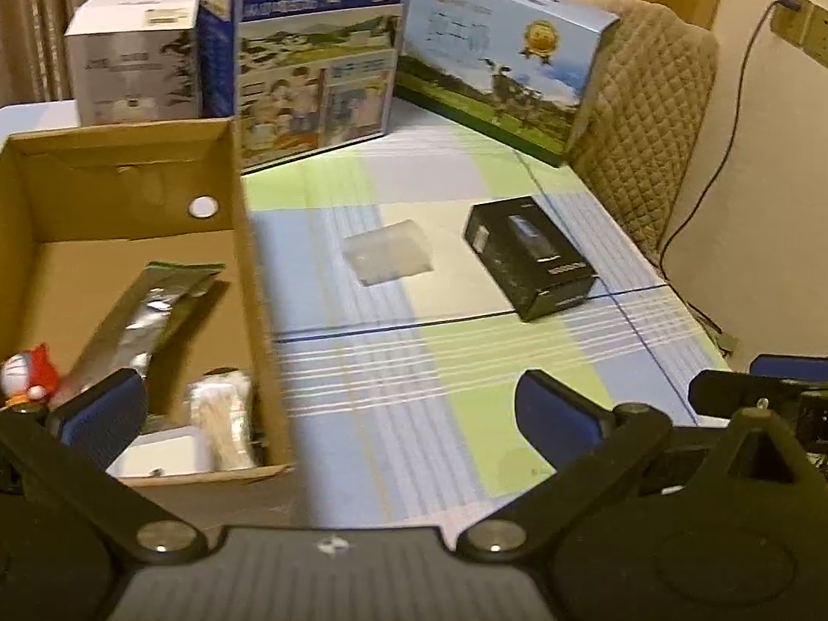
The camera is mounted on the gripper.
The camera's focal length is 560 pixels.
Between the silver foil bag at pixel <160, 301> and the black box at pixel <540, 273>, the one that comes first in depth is the silver foil bag.
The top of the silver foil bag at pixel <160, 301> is 5.8 cm above the table.
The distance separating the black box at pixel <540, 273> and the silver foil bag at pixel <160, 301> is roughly 33.4 cm.
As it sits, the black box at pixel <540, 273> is 4.5 cm tall.
